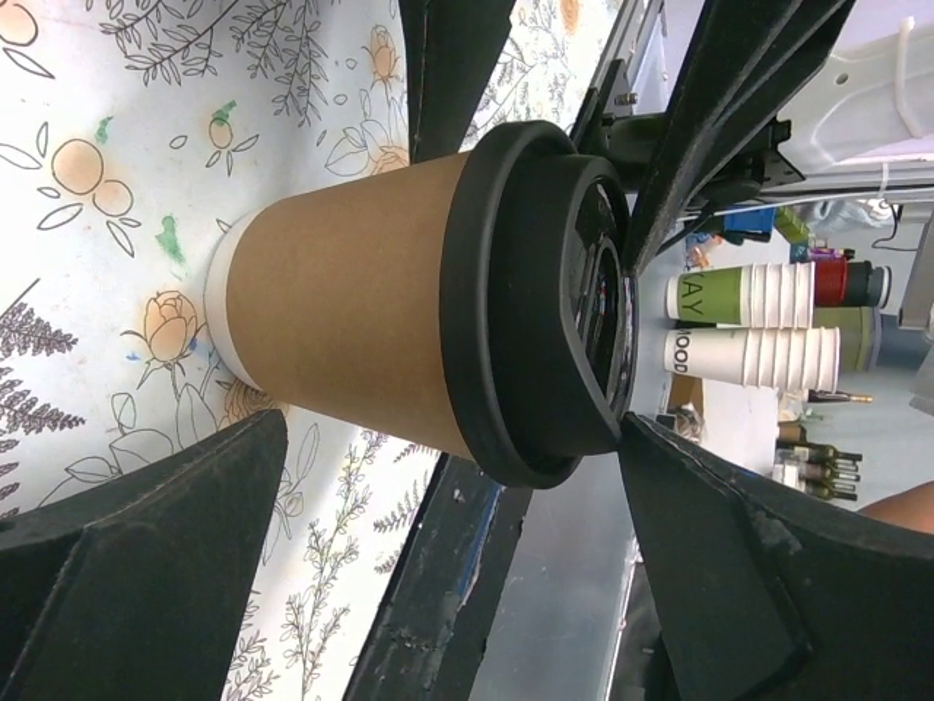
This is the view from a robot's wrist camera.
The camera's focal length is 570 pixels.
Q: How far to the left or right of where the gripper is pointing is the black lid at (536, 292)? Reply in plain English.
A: In the left-right direction, the black lid at (536, 292) is displaced from the claw by 1.7cm to the right.
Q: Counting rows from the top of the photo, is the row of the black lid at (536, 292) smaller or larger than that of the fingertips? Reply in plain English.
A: The row number is smaller for the black lid at (536, 292).
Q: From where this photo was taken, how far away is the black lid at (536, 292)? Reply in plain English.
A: The black lid at (536, 292) sits 10.8cm from the camera.
